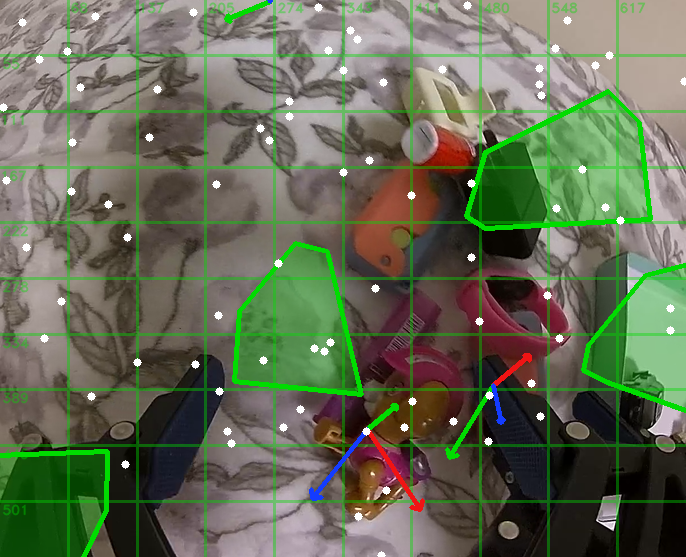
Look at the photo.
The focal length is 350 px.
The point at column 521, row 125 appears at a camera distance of 218 mm.
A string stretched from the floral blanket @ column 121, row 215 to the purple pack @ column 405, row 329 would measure 163 mm.
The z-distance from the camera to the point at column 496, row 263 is 186 mm.
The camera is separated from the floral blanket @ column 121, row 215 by 164 mm.
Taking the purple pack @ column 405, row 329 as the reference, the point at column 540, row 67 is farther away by 87 mm.
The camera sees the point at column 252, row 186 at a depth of 178 mm.
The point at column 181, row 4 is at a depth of 216 mm.
